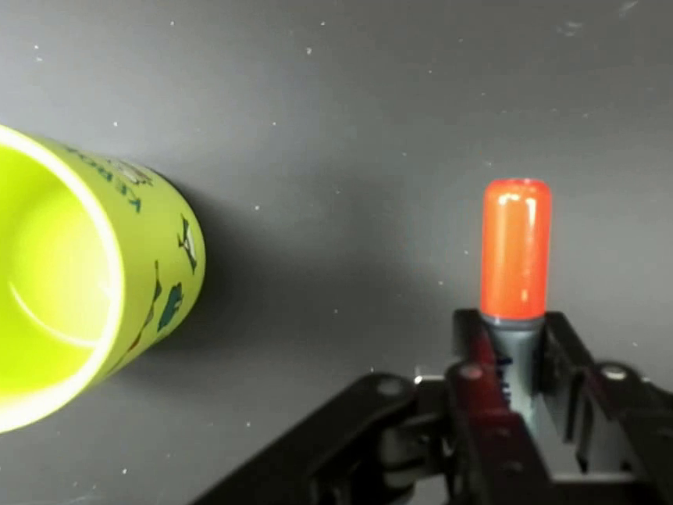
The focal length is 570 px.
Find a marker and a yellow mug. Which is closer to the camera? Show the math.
Marker: pixel (516, 196), depth ~ 15.5 cm
Yellow mug: pixel (58, 268), depth ~ 23.4 cm
Depths: 15.5 < 23.4
Closer to the camera: marker
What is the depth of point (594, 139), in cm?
26.0
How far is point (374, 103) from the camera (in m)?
0.248
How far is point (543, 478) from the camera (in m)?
0.087
